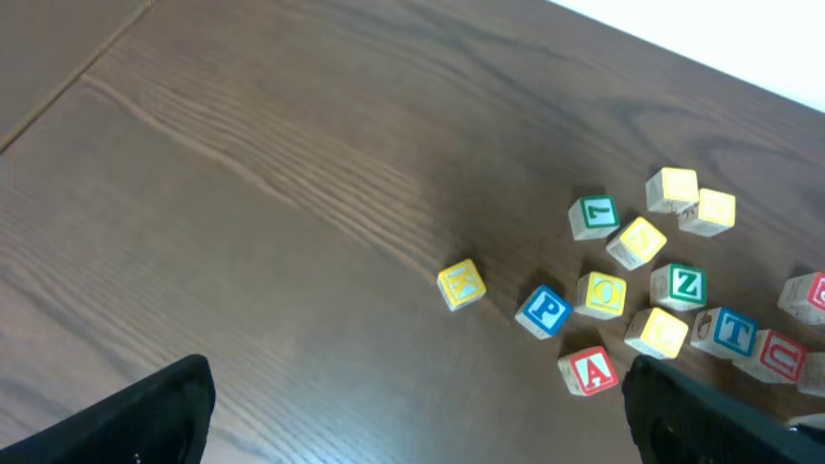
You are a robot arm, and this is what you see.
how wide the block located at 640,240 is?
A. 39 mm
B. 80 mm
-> A.
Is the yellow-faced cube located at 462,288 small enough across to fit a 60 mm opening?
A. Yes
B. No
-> A.
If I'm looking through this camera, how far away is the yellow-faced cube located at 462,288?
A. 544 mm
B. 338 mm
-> B.
